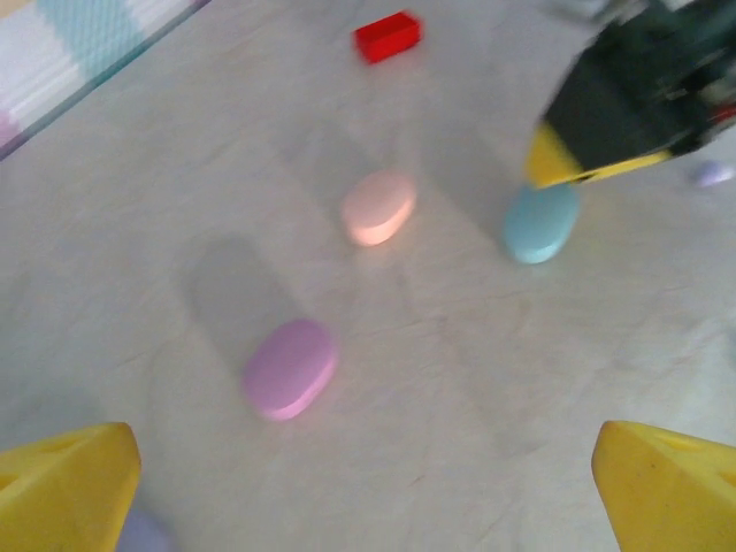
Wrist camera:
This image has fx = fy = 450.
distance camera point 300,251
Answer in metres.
It's about 0.327 m away.
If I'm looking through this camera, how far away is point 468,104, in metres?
The depth is 0.405 m.
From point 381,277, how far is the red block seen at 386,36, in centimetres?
That's roughly 26.8 cm.
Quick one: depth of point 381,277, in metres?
About 0.309 m from the camera.
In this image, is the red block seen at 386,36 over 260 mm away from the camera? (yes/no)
Yes
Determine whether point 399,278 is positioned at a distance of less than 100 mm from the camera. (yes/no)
No
